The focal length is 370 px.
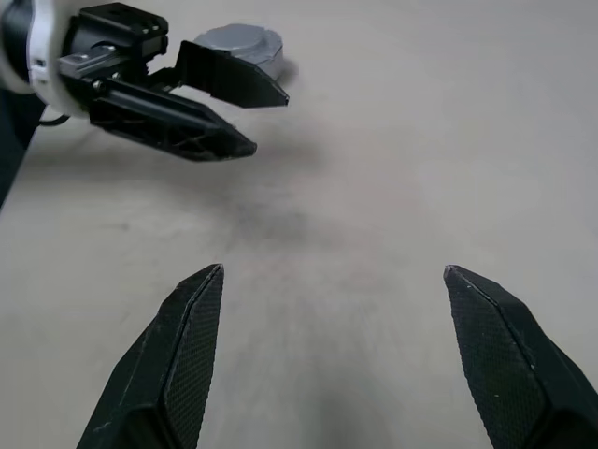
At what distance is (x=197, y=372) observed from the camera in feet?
0.250

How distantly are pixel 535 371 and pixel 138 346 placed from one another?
7.3cm

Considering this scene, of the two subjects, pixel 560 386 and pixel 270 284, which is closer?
pixel 560 386

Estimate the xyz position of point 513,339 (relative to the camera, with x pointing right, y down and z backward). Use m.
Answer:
(0.043, 0.022, -0.071)

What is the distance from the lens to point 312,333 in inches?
7.49

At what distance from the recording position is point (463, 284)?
0.303 feet

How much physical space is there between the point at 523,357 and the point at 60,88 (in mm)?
223

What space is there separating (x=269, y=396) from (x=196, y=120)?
132 millimetres

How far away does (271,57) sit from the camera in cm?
33.0

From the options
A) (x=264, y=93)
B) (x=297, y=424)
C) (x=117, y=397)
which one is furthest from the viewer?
(x=264, y=93)

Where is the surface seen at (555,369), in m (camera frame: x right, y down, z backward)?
(0.047, 0.026, -0.065)

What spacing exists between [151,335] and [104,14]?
188 mm

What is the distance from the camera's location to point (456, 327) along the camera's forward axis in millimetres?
99

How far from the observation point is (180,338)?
0.072 m

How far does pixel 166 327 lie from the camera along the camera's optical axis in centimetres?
7.4

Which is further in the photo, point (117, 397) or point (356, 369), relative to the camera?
point (356, 369)

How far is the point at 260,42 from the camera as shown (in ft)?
1.103

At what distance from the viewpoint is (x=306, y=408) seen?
164 mm

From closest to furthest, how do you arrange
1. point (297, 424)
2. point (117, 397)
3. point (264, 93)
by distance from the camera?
point (117, 397), point (297, 424), point (264, 93)

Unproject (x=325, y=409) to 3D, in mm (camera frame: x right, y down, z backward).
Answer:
(14, 83, -163)

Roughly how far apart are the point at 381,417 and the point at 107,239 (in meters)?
0.197

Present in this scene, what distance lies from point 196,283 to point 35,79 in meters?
0.170

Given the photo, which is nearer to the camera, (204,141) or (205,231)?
(204,141)
